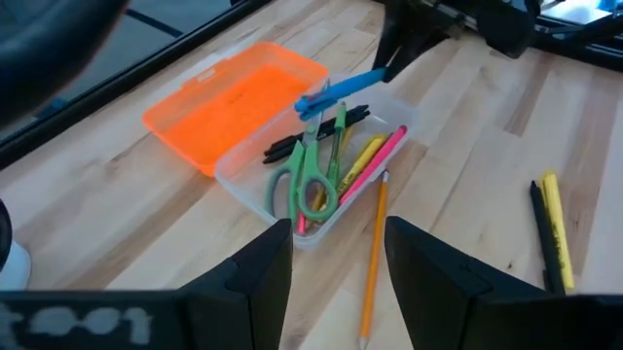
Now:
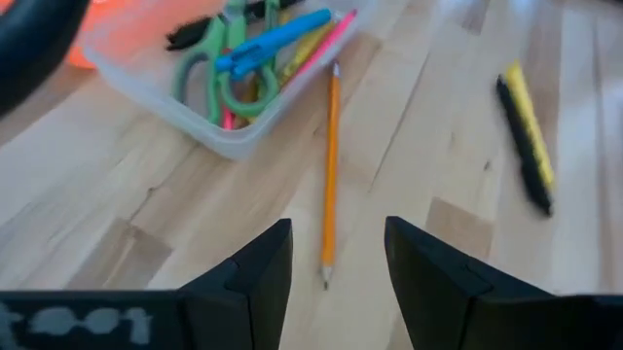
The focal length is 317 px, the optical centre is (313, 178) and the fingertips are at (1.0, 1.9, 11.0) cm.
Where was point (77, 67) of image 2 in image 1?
[207, 175]
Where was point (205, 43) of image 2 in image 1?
[289, 161]
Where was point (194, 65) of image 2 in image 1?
[281, 176]
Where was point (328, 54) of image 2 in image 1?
[380, 166]
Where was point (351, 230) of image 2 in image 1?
[386, 311]
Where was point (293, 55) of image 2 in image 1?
[352, 167]
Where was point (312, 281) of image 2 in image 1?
[351, 349]
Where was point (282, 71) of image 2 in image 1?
[343, 181]
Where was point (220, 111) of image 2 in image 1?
[296, 214]
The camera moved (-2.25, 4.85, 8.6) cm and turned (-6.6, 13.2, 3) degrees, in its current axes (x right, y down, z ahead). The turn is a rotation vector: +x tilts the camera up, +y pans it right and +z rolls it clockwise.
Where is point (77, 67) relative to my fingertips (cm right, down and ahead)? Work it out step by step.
Match in image 1: (207, 175)
Lens distortion: small
Corrected for the turn = (207, 175) rotated by (6.6, -13.2, -3) degrees = (115, 144)
Disparity in y = 144 - 67 = 77 px
Pixels from centre = 144 - 178 = -34 px
Depth = (focal length · move down - pixels from centre · move ahead) / disparity = (317 · 4.85 - (-34) · 8.6) / 77 = (1537.45 - (-292.4)) / 77 = 1829.85 / 77 = 23.8 cm
Right of the camera ≈ -18.0 cm
Down from the camera ≈ -8.5 cm
From the fingertips = (right, down, depth) - fingertips = (-18.0, -8.5, 23.8) - (1.0, 1.9, 11.0) = (-19.0, -10.4, 12.8) cm
If I closed now, would that point be between the fingertips? no
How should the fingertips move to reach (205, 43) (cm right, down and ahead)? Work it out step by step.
Match in image 1: (289, 161)
Lens distortion: small
Corrected for the turn = (289, 161) rotated by (6.6, -13.2, -3) degrees = (210, 126)
Disparity in y = 126 - 43 = 83 px
Pixels from centre = 126 - 178 = -52 px
Depth = (focal length · move down - pixels from centre · move ahead) / disparity = (317 · 4.85 - (-52) · 8.6) / 83 = (1537.45 - (-447.2)) / 83 = 1984.65 / 83 = 23.9 cm
Right of the camera ≈ -8.3 cm
Down from the camera ≈ -10.4 cm
From the fingertips = (right, down, depth) - fingertips = (-8.3, -10.4, 23.9) - (1.0, 1.9, 11.0) = (-9.3, -12.3, 12.9) cm
If I closed now, would that point be between the fingertips? no
